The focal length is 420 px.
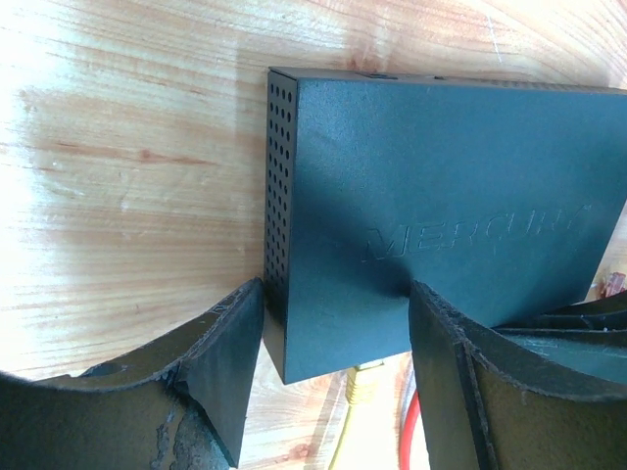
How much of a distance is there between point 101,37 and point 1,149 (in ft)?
0.120

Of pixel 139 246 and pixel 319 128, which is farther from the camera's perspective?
pixel 139 246

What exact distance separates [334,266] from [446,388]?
0.050 meters

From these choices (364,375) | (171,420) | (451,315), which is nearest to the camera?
(171,420)

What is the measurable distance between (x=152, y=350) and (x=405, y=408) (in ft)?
0.573

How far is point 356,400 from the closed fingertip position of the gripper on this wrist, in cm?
7.0

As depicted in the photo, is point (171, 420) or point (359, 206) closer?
point (171, 420)

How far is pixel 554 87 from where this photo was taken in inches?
5.67

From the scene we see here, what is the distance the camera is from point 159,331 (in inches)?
5.74

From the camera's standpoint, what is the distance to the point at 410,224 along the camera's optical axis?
0.136 metres

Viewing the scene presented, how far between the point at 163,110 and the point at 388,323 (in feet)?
0.329

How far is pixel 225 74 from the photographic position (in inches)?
4.68

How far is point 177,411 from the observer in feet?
0.223

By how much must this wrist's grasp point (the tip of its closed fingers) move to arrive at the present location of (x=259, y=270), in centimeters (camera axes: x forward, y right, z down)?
(0.1, -2.7, -0.6)

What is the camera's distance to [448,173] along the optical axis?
13.2 cm

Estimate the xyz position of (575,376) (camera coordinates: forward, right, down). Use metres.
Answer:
(0.068, 0.044, 0.024)

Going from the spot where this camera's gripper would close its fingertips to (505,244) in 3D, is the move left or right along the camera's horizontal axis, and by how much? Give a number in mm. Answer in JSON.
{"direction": "right", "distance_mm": 66}

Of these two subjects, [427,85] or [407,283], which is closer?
[427,85]

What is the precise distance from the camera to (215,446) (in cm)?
8.9

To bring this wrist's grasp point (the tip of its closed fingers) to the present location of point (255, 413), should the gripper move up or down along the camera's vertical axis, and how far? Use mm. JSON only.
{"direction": "down", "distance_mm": 57}

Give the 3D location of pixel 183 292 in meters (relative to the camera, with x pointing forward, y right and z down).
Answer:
(0.143, -0.043, 0.019)

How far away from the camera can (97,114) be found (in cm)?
11.1

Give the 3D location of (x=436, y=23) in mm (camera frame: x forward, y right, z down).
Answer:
(136, 40, -69)

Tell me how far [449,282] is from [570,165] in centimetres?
6.4

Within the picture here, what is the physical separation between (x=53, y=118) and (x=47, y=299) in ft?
0.173

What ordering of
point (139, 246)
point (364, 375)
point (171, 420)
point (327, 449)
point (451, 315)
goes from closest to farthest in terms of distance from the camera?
1. point (171, 420)
2. point (451, 315)
3. point (139, 246)
4. point (364, 375)
5. point (327, 449)

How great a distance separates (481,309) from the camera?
170 mm
